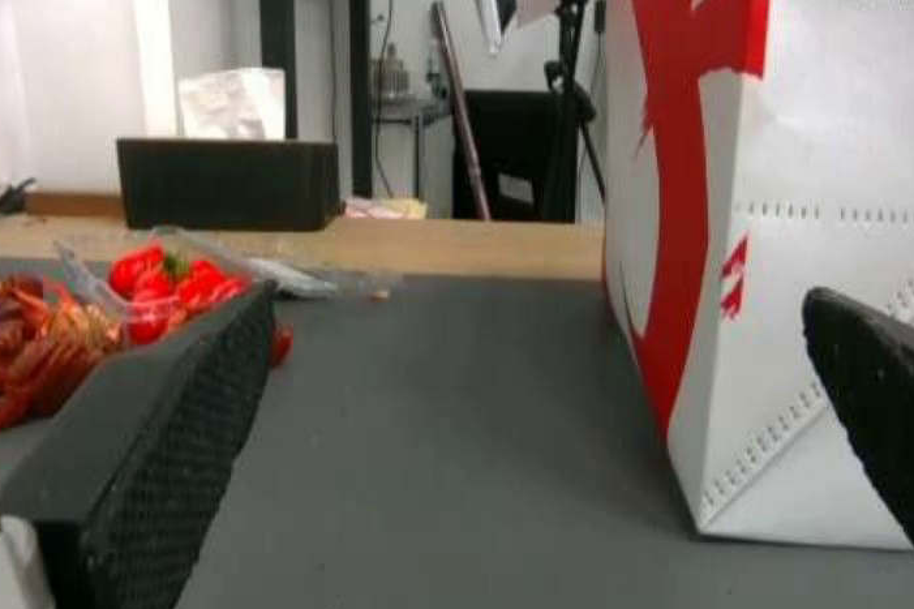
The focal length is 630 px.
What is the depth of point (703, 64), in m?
0.243
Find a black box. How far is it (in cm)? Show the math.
Pixel: (179, 181)
Endpoints: (121, 182), (338, 187)
Span in pixels = sqrt((338 - 121)**2 + (187 - 182)**2) = 217 px
Physical span ~ 25.1 cm
Distance = focal length * physical span / span in pixels = 630 * 25.1 / 217 = 72.9 cm
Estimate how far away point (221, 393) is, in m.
0.100
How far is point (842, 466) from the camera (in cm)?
23.3
